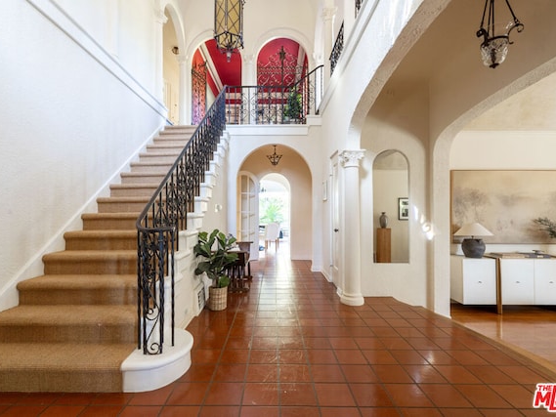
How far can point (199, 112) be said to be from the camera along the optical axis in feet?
27.7

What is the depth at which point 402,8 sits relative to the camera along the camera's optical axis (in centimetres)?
215

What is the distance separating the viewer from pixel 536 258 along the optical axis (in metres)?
4.67

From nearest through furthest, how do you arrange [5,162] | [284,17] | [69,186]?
[5,162], [69,186], [284,17]

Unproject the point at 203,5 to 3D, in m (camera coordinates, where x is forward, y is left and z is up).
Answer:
(7.23, 2.01, 5.46)

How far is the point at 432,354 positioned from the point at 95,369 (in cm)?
273

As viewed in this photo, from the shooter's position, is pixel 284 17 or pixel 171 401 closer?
pixel 171 401

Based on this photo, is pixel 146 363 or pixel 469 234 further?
pixel 469 234

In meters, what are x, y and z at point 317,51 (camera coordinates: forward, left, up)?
(7.00, -0.98, 4.02)

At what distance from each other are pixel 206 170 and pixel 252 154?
3628 millimetres

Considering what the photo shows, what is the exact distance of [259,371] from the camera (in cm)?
215

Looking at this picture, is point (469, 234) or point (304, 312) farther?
point (469, 234)

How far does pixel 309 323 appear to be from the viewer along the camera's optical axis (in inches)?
123

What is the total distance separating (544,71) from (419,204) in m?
2.35

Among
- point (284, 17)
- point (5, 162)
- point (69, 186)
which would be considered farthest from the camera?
point (284, 17)

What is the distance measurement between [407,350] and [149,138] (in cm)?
501

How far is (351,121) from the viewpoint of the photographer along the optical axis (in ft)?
12.1

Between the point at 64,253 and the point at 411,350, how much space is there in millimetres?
3484

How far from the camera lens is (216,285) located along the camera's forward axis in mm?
3549

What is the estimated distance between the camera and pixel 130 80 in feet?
13.9

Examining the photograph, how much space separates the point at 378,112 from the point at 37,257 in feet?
16.1

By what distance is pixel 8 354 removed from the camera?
1.84 meters

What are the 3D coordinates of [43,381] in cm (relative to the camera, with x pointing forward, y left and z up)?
(178, 159, -117)
